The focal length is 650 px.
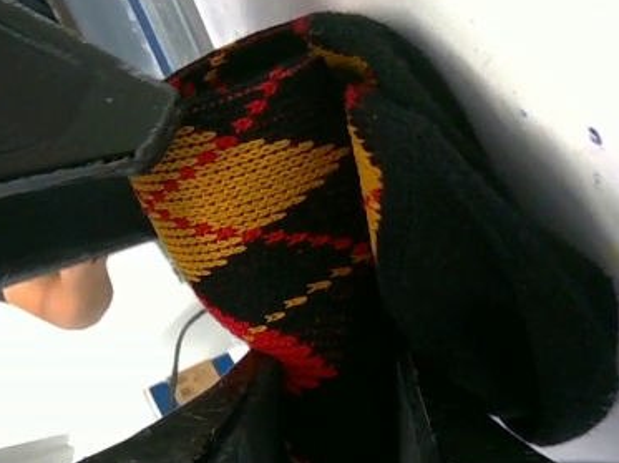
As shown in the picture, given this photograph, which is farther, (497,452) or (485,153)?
(485,153)

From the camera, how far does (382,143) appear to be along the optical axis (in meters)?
0.099

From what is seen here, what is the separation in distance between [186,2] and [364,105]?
15.1 cm

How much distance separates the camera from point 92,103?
0.102 metres

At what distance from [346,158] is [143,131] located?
0.034 metres

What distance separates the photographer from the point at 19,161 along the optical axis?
98mm

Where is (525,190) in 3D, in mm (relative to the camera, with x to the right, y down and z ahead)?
(33, -6, 98)

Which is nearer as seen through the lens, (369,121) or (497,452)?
(497,452)

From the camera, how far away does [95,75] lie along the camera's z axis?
103 mm

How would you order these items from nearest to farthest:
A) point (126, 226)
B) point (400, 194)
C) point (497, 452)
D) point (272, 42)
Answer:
1. point (497, 452)
2. point (400, 194)
3. point (272, 42)
4. point (126, 226)

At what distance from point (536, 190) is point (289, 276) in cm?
4.6

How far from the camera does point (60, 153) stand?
100 millimetres

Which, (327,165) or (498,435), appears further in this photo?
(327,165)

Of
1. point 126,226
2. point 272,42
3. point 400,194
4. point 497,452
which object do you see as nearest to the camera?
point 497,452

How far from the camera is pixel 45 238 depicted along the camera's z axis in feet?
0.483

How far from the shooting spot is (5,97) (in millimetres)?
100

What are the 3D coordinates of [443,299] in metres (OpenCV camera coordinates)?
(0.021, 0.011, 0.101)

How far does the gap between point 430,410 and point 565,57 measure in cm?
5.2

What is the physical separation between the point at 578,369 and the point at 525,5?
0.164 ft

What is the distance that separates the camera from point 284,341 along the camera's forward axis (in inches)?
4.77

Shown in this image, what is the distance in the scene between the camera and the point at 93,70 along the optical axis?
10.3 cm

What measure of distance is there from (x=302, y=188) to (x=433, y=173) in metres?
0.027

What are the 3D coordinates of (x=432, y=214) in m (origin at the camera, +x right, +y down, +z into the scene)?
(0.018, -0.002, 0.097)
